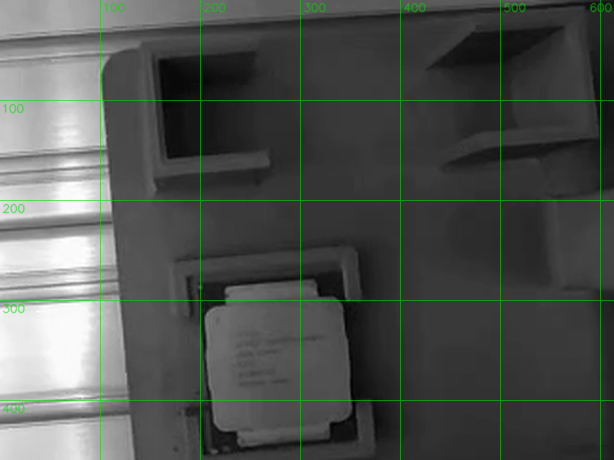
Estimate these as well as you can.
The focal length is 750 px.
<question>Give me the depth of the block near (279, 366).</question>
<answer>230 mm</answer>
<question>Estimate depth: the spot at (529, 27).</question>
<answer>223 mm</answer>
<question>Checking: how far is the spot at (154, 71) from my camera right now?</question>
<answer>203 mm</answer>
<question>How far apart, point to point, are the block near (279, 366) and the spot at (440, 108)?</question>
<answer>99 mm</answer>
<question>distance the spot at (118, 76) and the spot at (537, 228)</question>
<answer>146 mm</answer>
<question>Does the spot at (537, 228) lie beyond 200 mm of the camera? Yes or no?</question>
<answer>Yes</answer>
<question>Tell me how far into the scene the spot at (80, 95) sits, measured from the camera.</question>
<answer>242 mm</answer>
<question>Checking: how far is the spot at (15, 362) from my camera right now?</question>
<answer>237 mm</answer>
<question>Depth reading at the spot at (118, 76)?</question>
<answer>238 mm</answer>
